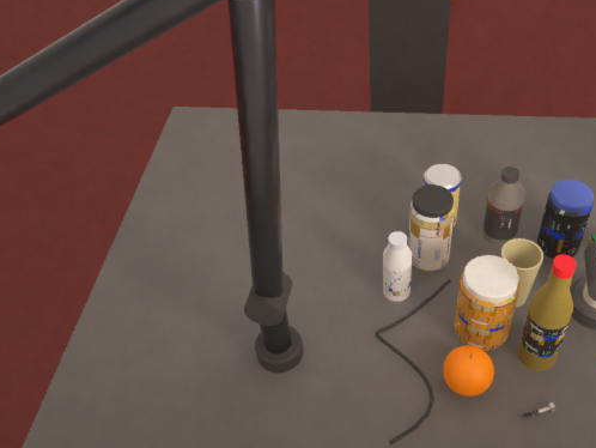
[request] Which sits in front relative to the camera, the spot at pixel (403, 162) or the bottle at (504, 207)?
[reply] bottle at (504, 207)
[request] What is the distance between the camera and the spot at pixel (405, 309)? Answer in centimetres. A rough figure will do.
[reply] 115
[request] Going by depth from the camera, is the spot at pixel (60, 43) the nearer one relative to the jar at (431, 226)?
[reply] yes
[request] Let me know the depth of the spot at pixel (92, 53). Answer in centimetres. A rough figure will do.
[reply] 69
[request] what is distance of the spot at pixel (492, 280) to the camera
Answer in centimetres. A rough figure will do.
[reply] 100
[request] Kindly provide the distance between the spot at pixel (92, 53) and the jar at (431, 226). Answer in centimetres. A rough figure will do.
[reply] 63
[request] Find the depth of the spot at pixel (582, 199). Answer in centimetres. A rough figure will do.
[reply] 110
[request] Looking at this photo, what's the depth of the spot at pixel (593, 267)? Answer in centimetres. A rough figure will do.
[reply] 103
